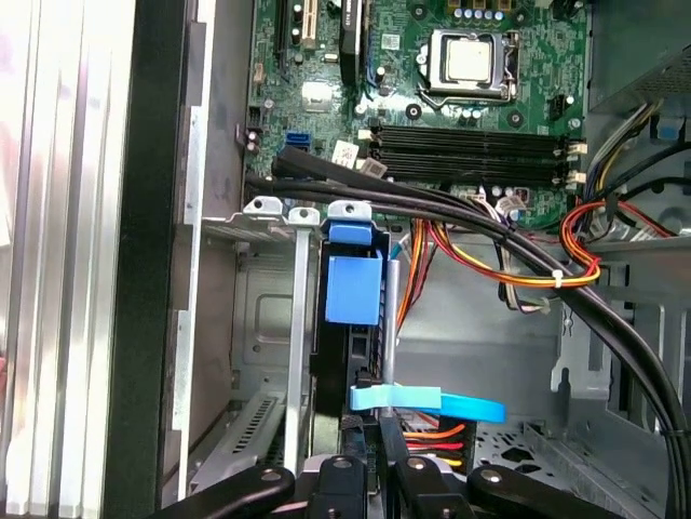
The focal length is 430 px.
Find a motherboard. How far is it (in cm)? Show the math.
Location: (455, 96)
Edge pixels: (249, 108), (581, 115)
Size in pixels = √((581 - 249)² + (115 - 108)²) = 332 px
True size ≈ 24.3 cm
Depth = focal length · true size / size in pixels = 430 · 24.3 / 332 = 31.5 cm
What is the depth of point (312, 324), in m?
0.178
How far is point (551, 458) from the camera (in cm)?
26.7
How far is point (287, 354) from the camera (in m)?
0.319
